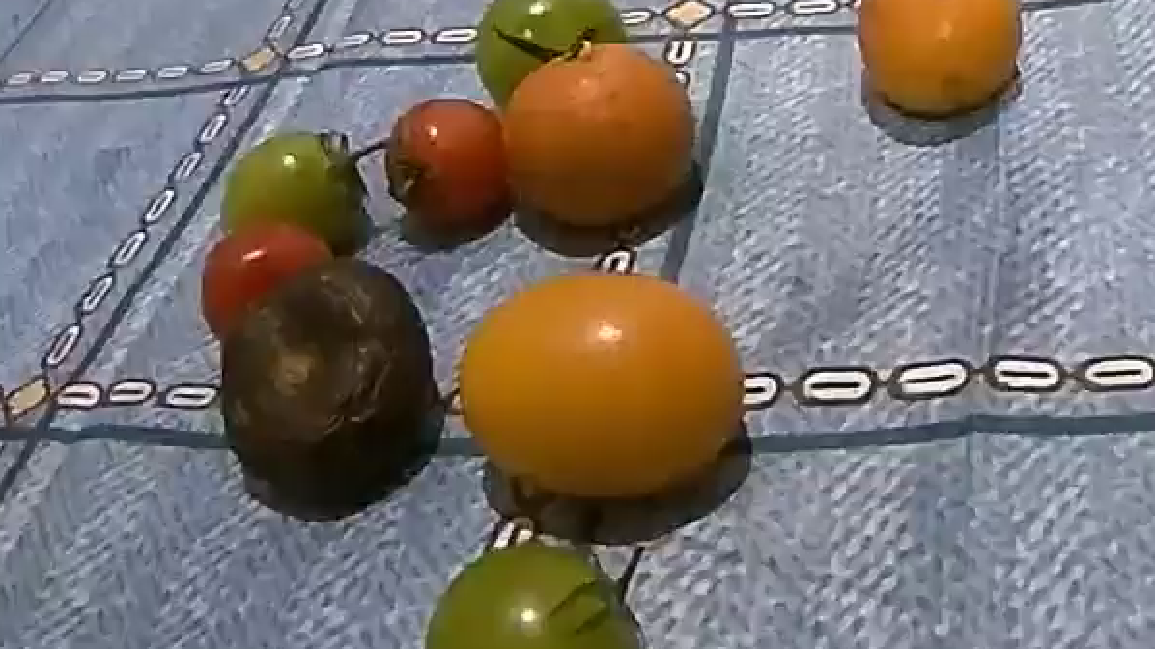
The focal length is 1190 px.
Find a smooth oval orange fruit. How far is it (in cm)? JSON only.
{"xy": [937, 8], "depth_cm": 23.3}
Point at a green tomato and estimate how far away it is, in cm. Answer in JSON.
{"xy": [530, 636], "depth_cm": 14.3}
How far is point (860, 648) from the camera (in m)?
0.16
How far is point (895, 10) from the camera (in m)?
0.24
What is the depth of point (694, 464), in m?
0.18
